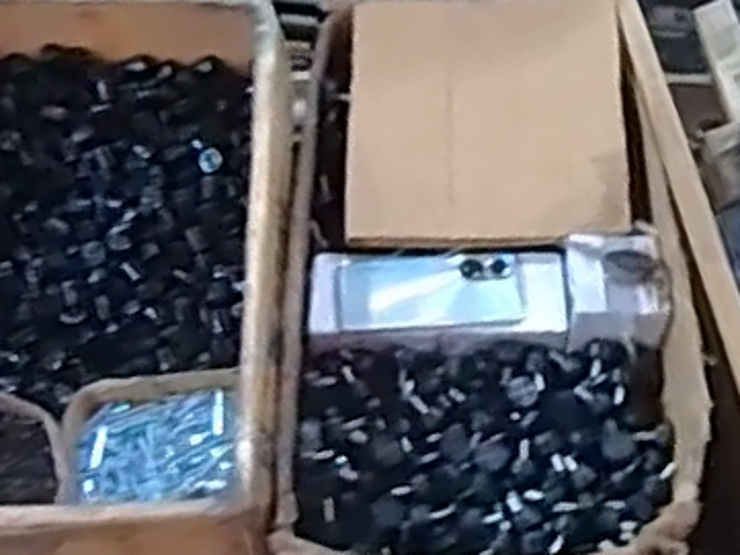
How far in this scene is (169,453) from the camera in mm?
959

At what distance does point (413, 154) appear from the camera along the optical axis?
3.493 ft

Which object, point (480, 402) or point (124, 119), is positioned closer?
point (480, 402)

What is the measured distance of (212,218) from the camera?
105.2 centimetres

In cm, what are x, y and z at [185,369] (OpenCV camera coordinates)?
(-15.4, 7.7, 97.9)

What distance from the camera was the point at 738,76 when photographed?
1.073m

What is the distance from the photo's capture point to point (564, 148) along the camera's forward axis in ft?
3.398

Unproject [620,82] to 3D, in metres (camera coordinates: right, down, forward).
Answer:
(0.227, -0.177, 1.043)

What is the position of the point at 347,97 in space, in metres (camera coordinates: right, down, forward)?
(-0.021, -0.171, 1.099)

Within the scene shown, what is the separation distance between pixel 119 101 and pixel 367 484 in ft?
1.477

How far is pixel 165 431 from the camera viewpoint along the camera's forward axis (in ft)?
3.184

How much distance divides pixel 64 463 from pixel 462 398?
1.081 feet

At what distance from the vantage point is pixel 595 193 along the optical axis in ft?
3.339

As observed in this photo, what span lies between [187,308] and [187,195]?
107 mm

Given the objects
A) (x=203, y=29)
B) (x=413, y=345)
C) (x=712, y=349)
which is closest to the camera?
(x=712, y=349)

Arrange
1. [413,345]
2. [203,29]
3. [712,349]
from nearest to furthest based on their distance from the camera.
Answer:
[712,349], [413,345], [203,29]

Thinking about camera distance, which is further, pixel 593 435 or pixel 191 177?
pixel 191 177

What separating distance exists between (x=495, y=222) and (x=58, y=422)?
0.410 metres

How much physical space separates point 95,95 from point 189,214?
0.171 m

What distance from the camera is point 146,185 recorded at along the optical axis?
108.6 centimetres

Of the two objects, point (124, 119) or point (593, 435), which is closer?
point (593, 435)

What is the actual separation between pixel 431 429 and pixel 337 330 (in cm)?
12.2

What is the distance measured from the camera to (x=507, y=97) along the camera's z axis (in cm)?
106.3
